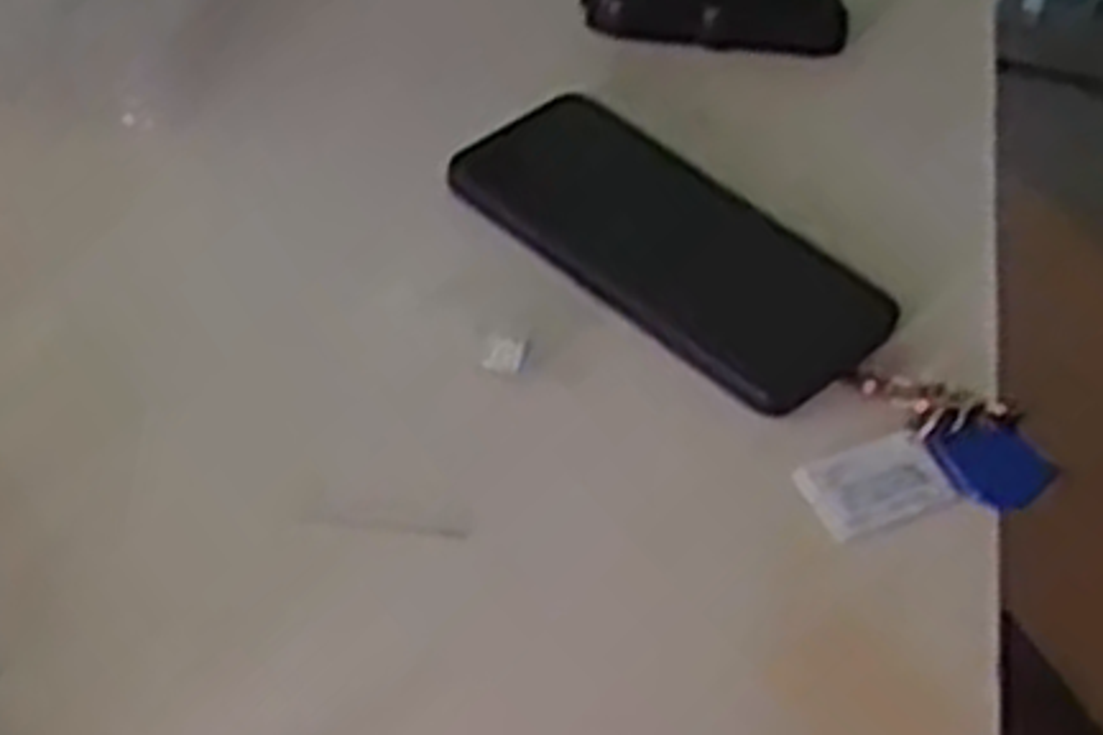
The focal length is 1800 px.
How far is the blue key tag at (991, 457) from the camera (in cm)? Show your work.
Edge pixels: (947, 422), (1027, 507)
Actual size ≈ 3.9 cm
Apparent size = √((1027 - 947)² + (507 - 422)²) = 117 px
Distance from the camera = focal length · actual size / apparent size = 1800 · 3.9 / 117 = 60.0 cm
